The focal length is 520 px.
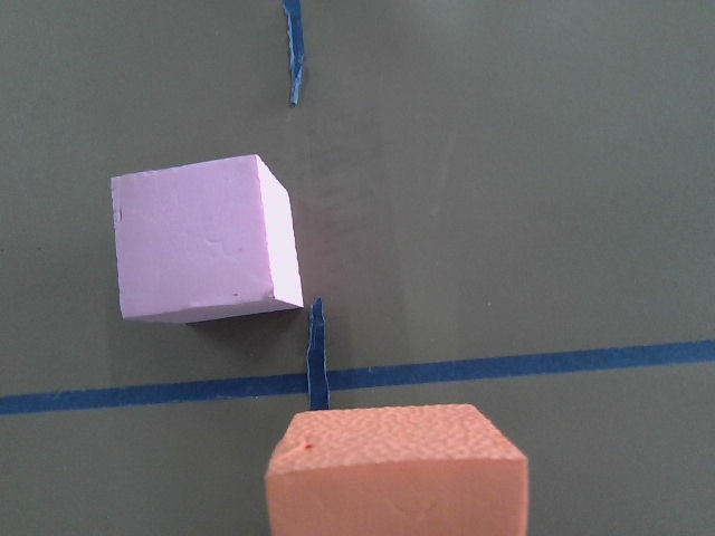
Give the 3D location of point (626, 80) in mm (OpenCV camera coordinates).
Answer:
(138, -98, 266)

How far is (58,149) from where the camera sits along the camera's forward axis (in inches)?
11.10

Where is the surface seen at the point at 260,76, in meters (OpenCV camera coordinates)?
(-0.052, -0.105, 0.280)

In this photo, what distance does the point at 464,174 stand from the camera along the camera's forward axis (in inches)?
10.43

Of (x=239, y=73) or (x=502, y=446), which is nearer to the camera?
(x=502, y=446)

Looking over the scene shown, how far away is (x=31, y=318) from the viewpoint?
269mm

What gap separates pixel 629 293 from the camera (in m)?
0.250

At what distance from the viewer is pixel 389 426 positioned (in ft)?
0.461

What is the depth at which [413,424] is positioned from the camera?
140mm

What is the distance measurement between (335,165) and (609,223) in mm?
140

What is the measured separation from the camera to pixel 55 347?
26.6cm

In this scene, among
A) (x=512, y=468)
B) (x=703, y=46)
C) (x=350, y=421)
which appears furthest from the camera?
(x=703, y=46)

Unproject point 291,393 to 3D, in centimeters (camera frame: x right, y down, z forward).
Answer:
(-3.3, 6.0, 25.4)

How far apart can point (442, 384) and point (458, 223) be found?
8.0 cm

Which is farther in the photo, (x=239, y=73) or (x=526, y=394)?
(x=239, y=73)

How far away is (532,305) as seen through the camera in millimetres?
253

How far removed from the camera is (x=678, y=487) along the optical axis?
23.6cm

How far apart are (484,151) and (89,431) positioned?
24.3 cm

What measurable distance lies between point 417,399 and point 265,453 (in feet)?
0.255

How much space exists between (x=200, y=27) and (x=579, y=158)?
0.705ft

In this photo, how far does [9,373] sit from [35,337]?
2.2 centimetres

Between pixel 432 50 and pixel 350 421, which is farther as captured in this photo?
pixel 432 50

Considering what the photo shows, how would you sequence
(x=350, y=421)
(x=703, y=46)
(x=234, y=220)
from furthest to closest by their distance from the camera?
(x=703, y=46), (x=234, y=220), (x=350, y=421)
